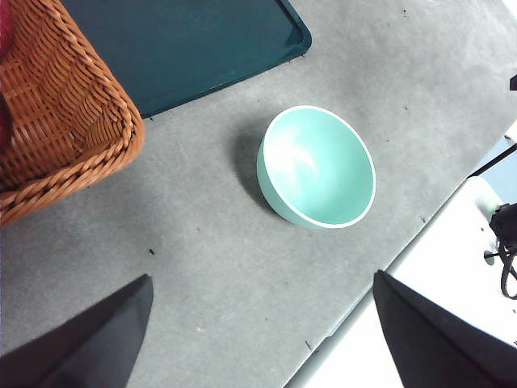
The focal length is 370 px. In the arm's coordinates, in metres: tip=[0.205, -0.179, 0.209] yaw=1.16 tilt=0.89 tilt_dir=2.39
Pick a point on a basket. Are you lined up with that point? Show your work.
Basket: pixel (56, 121)
Where the gripper would land if lowered vertically: (171, 336)
Offset right in the picture ~ -0.110 m
Offset up in the picture ~ 0.153 m
Picture right, in the arm's axes = (cos(yaw), sin(yaw)) = (cos(1.16), sin(1.16)) = (0.399, 0.917)
Picture up, in the arm's axes = (-sin(yaw), cos(yaw)) = (-0.917, 0.399)
Move = offset right * picture right + offset up * picture up = -0.110 * (0.399, 0.917) + 0.153 * (-0.917, 0.399) = (-0.184, -0.040) m
New position = tip + move = (0.205, -0.179) + (-0.184, -0.040) = (0.021, -0.219) m
Length of the move = sqrt((-0.184)**2 + (-0.040)**2) = 0.188 m
Lined up (within 0.02 m)? 0.188 >= 0.02, so no
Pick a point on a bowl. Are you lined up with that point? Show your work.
Bowl: pixel (319, 166)
Where the gripper would land if lowered vertically: (171, 336)
Offset right in the picture ~ 0.136 m
Offset up in the picture ~ 0.176 m
Picture right, in the arm's axes = (cos(yaw), sin(yaw)) = (cos(1.16), sin(1.16)) = (0.399, 0.917)
Picture up, in the arm's axes = (-sin(yaw), cos(yaw)) = (-0.917, 0.399)
Move = offset right * picture right + offset up * picture up = 0.136 * (0.399, 0.917) + 0.176 * (-0.917, 0.399) = (-0.107, 0.195) m
New position = tip + move = (0.205, -0.179) + (-0.107, 0.195) = (0.098, 0.016) m
Length of the move = sqrt((-0.107)**2 + 0.195**2) = 0.222 m
Lined up (within 0.02 m)? 0.222 >= 0.02, so no
